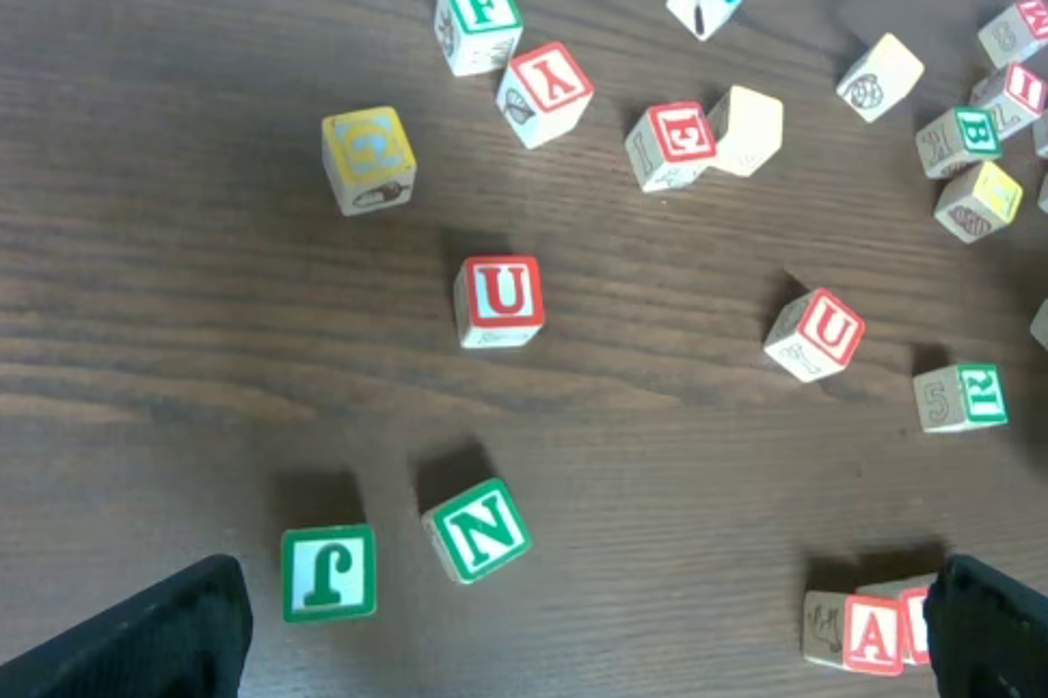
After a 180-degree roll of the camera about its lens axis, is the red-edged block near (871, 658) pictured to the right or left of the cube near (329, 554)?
Left
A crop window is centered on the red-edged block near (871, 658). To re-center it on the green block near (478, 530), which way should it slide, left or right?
Left
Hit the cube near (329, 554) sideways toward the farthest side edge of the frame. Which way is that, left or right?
Right
